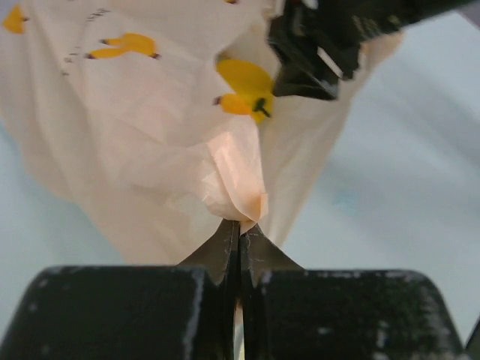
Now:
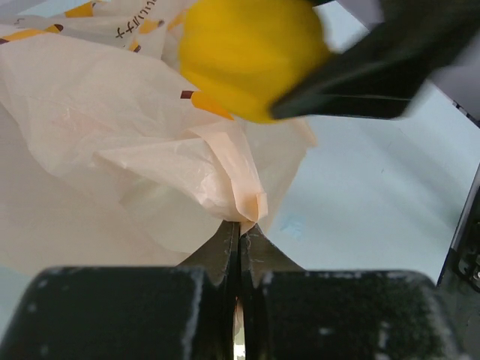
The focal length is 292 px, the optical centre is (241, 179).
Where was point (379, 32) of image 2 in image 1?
moved
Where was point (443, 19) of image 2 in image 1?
moved
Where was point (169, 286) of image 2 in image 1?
on the gripper
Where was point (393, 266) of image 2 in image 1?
[449, 248]
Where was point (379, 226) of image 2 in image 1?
[436, 207]
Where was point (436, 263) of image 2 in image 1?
out of view
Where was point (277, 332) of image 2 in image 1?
on the gripper
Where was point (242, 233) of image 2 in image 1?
on the gripper
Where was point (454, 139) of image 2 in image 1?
out of view
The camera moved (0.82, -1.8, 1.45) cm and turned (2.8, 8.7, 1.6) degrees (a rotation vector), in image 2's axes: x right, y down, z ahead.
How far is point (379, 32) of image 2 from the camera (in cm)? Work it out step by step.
Same point in image 1: it moved, so can't triangulate
Estimated depth ≈ 12.1 cm
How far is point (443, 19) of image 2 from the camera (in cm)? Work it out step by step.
Same point in image 1: it moved, so can't triangulate
Estimated depth ≈ 9.8 cm
